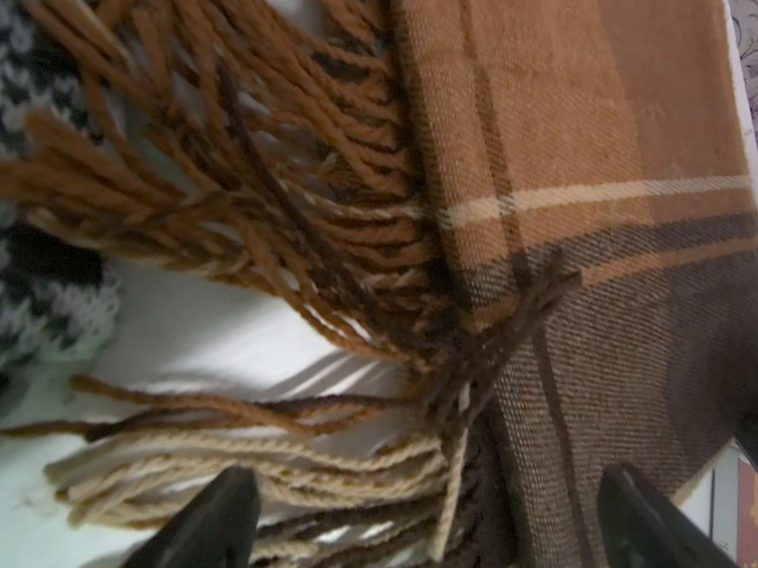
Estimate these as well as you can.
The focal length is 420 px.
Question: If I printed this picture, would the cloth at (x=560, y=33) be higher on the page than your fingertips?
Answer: Yes.

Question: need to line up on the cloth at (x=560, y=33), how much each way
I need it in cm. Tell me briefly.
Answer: Needs 5.4 centimetres to the right and 8.5 centimetres up to point at the cloth at (x=560, y=33).

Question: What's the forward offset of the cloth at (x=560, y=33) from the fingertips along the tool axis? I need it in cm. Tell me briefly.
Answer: That'd be 13.5 centimetres.

